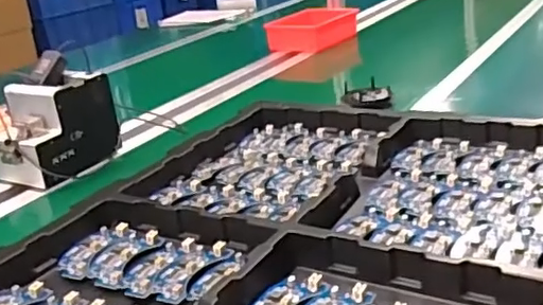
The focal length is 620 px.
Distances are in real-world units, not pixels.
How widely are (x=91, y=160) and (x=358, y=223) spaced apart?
65.6 centimetres

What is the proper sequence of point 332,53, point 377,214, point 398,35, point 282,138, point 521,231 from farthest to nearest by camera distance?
point 398,35, point 332,53, point 282,138, point 377,214, point 521,231

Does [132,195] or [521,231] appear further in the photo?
[132,195]

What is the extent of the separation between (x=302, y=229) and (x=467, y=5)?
256.3 cm

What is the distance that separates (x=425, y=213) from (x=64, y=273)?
0.25m

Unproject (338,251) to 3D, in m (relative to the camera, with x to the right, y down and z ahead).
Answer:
(0.042, 0.062, 0.388)

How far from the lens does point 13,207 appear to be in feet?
3.13

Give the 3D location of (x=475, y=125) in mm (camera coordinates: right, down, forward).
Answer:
(182, -24, 556)

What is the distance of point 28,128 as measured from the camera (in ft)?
3.07

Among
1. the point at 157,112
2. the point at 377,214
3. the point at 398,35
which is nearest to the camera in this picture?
the point at 377,214

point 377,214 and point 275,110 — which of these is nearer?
point 377,214

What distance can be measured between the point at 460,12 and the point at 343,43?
4.010 ft

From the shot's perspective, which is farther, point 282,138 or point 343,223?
point 282,138

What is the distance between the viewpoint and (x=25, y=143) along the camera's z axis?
916 millimetres

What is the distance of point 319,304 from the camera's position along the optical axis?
13.98 inches

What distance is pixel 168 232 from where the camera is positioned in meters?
0.46

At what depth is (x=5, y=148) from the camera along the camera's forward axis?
92.8 centimetres

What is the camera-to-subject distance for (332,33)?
63.92 inches

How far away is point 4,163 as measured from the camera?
937 mm

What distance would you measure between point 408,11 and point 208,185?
2309 millimetres

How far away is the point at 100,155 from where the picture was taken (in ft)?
3.29

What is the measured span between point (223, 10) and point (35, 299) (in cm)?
209.1

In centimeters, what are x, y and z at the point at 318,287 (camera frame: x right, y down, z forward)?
(2.8, 8.1, 36.9)
